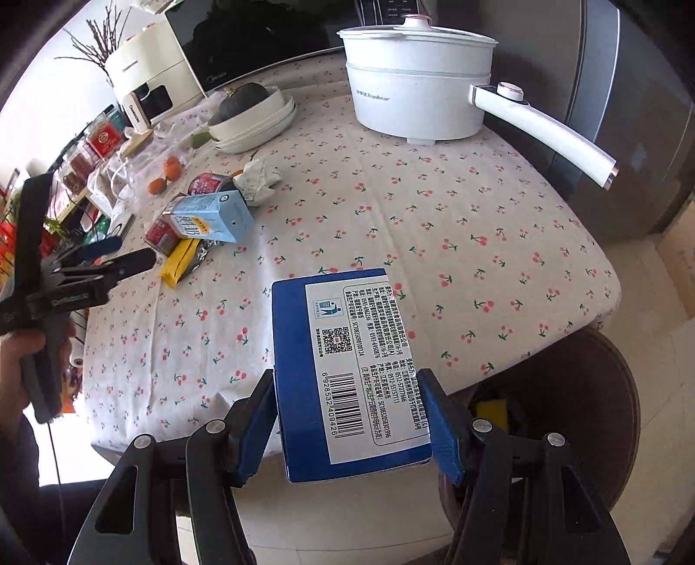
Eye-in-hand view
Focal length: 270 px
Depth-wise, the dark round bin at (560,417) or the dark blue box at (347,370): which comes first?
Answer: the dark blue box
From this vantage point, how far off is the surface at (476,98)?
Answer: 24.1 cm
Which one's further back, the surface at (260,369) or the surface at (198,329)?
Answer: the surface at (198,329)
